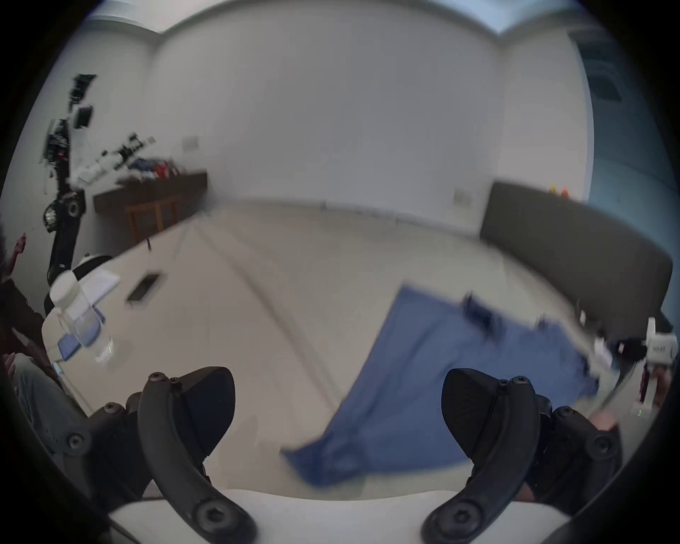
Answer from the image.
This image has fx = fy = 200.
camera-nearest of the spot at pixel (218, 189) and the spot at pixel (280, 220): the spot at pixel (280, 220)
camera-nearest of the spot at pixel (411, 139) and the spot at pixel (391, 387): the spot at pixel (391, 387)
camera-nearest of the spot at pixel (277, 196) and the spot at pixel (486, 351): the spot at pixel (486, 351)
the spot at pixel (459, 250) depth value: 89.9 cm
